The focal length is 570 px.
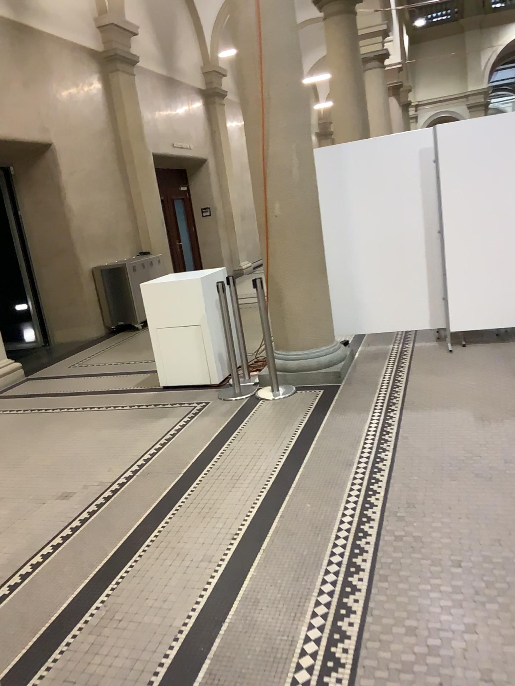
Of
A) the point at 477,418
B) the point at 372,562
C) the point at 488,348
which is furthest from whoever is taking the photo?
the point at 488,348

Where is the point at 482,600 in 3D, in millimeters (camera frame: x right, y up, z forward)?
(822, -962, 2074)

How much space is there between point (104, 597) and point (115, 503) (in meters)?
0.83

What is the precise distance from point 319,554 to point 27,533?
158cm

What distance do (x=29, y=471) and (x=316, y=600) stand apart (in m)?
2.40

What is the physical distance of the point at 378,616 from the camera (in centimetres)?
207

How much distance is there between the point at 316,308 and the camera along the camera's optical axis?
4.74m

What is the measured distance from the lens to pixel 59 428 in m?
4.58

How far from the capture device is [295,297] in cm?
469

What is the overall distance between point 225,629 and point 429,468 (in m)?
1.47

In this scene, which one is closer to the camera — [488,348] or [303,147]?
[303,147]

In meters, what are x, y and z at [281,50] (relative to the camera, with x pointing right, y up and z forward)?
(0.19, 2.15, 4.32)

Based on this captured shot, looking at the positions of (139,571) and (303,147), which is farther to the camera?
(303,147)

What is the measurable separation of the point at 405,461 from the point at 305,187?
236cm

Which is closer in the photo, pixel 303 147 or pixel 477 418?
pixel 477 418

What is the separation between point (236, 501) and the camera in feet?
9.91

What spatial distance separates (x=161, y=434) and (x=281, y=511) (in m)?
1.51

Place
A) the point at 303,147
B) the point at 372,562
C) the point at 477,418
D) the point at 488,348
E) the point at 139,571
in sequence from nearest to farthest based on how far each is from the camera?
the point at 372,562 < the point at 139,571 < the point at 477,418 < the point at 303,147 < the point at 488,348

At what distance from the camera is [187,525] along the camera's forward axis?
2.87 meters

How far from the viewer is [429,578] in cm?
222

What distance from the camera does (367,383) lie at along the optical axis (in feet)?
15.1

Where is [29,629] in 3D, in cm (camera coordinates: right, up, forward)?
(-89, -116, 225)

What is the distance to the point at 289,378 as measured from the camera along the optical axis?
193 inches
